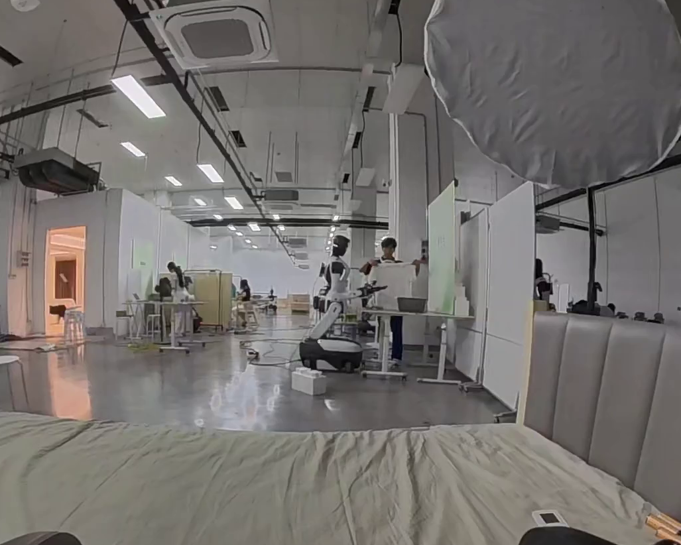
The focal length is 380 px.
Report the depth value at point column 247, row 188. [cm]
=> about 762.2 cm
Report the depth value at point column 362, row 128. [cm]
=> about 703.1 cm
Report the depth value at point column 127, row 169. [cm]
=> about 697.7 cm
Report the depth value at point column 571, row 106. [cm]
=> about 96.2 cm
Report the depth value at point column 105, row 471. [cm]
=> about 59.0 cm
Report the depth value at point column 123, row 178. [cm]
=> about 695.7 cm
